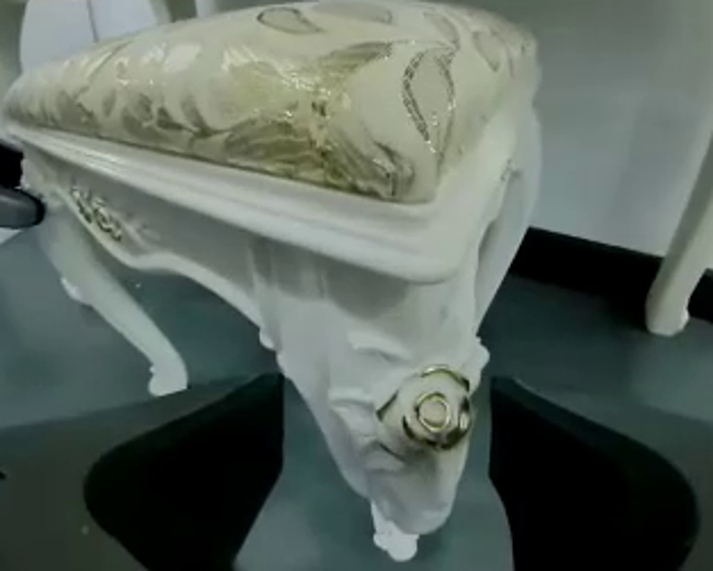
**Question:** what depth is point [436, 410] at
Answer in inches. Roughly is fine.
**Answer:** 3

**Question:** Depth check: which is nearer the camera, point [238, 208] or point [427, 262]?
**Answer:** point [427, 262]

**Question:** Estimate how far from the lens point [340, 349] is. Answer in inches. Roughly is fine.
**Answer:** 4

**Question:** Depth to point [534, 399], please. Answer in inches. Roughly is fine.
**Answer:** 3

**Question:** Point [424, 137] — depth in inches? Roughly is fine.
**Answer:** 3

